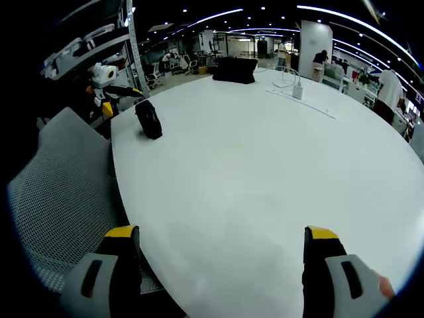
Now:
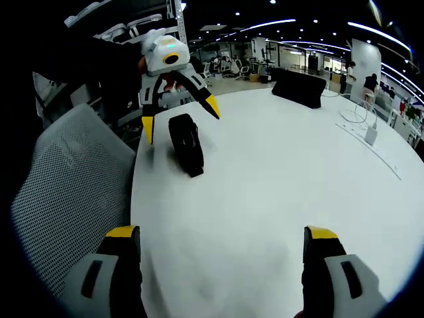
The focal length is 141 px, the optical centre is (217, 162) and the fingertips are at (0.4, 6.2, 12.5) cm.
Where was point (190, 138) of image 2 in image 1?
[150, 112]
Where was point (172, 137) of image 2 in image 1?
[139, 116]
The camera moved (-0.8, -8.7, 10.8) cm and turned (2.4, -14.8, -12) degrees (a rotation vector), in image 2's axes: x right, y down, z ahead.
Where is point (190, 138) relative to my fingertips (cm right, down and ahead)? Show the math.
In image 1: (150, 112)
Lens distortion: too large to triangulate
Estimated depth ≈ 21.8 cm
Right of the camera ≈ -4.2 cm
Down from the camera ≈ -3.9 cm
From the fingertips = (right, down, depth) - fingertips = (-4.2, -3.9, 21.8) - (0.4, 6.2, 12.5) = (-4.6, -10.1, 9.3) cm
Would the fingertips close on that exact spot? no
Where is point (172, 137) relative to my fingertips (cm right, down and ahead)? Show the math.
In image 1: (139, 116)
Lens distortion: too large to triangulate
Estimated depth ≈ 22.6 cm
Right of the camera ≈ -7.5 cm
Down from the camera ≈ -4.3 cm
From the fingertips = (right, down, depth) - fingertips = (-7.5, -4.3, 22.6) - (0.4, 6.2, 12.5) = (-7.9, -10.5, 10.1) cm
Would the fingertips close on that exact spot? no
